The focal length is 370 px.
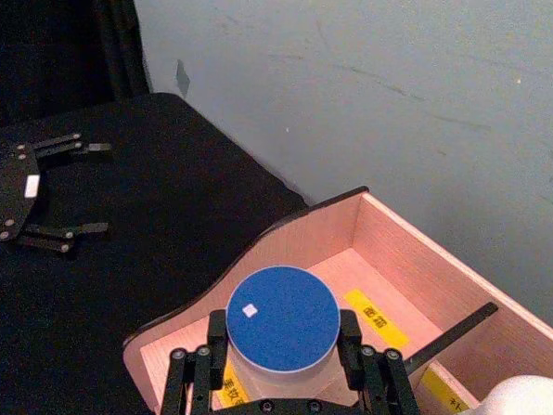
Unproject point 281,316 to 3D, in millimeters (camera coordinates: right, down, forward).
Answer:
(2, 44, 149)

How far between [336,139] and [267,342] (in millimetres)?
288

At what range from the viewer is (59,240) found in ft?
0.847

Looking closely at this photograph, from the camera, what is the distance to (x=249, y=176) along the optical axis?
52.1 cm

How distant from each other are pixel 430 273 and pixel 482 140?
107 mm

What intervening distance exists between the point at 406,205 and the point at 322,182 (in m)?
0.123

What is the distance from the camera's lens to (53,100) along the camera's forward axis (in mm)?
769

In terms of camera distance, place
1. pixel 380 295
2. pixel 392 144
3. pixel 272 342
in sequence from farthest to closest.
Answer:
pixel 392 144, pixel 380 295, pixel 272 342

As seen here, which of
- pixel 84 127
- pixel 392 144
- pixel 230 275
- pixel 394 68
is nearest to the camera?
pixel 230 275

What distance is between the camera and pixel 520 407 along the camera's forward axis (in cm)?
9.7

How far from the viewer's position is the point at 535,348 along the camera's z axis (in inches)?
7.23

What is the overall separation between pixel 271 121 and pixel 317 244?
266 mm

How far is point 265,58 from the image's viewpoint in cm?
44.3

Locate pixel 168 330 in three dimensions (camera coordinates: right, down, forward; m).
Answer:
(-0.069, 0.079, 0.231)

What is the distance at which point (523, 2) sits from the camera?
0.212m

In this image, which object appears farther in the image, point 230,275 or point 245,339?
point 230,275

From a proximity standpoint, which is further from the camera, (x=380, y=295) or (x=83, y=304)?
(x=83, y=304)

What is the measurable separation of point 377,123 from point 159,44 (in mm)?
574

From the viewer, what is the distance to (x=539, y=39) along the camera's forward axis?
213mm

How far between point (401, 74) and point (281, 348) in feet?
0.803

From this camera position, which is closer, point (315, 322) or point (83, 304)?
point (315, 322)

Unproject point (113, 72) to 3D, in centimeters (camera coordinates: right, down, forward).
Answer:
(-37.1, -30.7, 81.8)

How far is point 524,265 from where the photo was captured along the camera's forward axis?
0.272 metres
